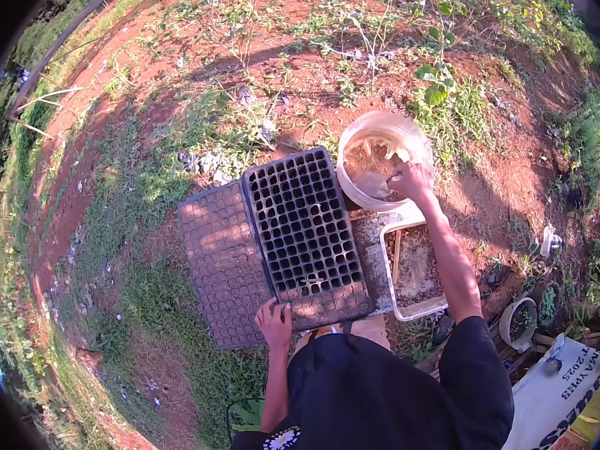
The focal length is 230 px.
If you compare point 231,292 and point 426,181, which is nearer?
point 426,181

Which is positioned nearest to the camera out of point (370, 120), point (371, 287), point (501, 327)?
point (370, 120)

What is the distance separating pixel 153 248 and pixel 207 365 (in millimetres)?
1058

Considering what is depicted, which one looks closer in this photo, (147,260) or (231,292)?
(231,292)

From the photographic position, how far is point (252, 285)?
2.249ft

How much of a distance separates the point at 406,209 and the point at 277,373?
2.013 ft

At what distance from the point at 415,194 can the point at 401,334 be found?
1191mm

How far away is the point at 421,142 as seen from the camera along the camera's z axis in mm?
517

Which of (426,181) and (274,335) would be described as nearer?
(426,181)

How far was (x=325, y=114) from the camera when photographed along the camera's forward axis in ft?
4.76

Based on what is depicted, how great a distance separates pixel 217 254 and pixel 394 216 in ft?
1.89

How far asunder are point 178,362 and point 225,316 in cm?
153.1

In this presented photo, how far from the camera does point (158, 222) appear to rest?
172.4 centimetres

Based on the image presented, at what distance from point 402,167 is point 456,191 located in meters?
1.20

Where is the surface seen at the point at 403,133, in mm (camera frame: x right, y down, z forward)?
(289, -262, 570)

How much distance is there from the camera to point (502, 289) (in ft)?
3.42

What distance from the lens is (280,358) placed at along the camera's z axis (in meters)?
0.53

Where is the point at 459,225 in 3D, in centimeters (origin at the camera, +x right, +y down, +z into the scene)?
(108.5, 0.3, 129.3)

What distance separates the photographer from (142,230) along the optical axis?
5.718ft

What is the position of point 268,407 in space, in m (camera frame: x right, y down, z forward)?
(-0.082, 0.418, 0.402)

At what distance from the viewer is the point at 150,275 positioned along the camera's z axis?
5.035 feet

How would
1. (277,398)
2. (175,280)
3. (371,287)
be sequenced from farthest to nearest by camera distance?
(175,280) > (371,287) > (277,398)

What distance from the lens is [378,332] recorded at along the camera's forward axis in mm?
567
